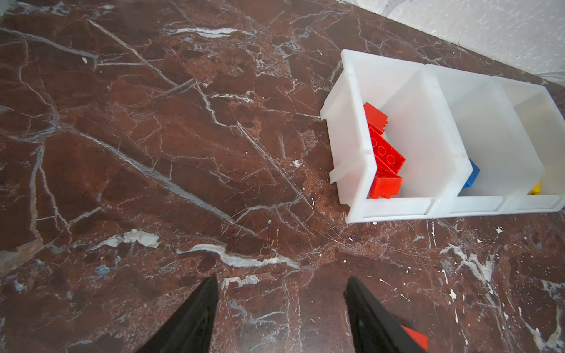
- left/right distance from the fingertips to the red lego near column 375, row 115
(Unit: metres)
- Approximately 0.143 metres to the right.
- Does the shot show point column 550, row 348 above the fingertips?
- No.
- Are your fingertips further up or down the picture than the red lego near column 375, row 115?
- In the picture, the fingertips appear further down.
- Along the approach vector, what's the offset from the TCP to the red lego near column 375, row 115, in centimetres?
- 23.8 centimetres in the pointing direction.
